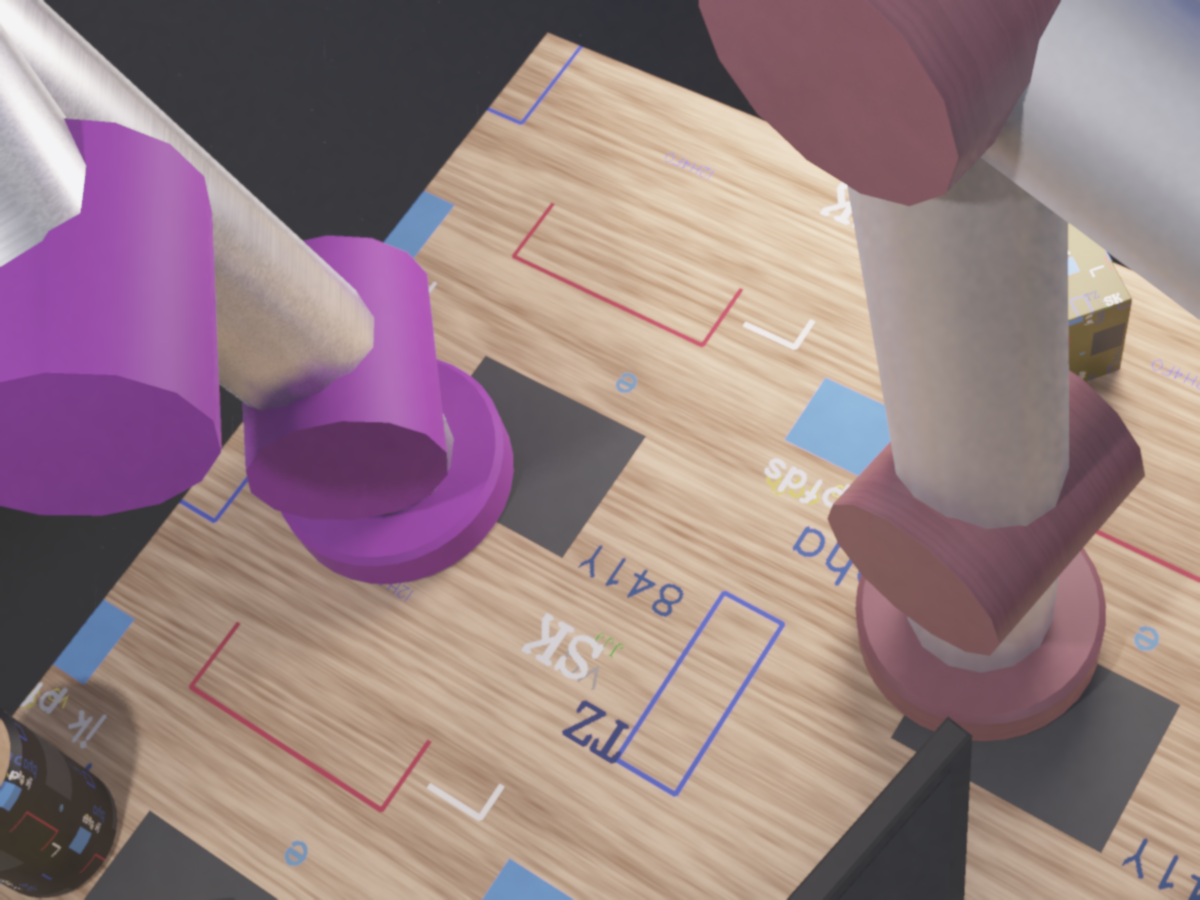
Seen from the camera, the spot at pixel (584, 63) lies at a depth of 120.4 cm.
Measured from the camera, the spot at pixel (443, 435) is 93.7 cm away.
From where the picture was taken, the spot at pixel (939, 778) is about 45.4 cm away.
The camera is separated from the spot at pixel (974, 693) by 91.4 cm.
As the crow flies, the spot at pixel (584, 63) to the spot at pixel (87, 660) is 51.7 cm.
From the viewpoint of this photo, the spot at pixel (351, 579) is 104.4 cm away.
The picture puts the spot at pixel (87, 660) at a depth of 105.4 cm.
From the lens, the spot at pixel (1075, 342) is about 98.1 cm away.
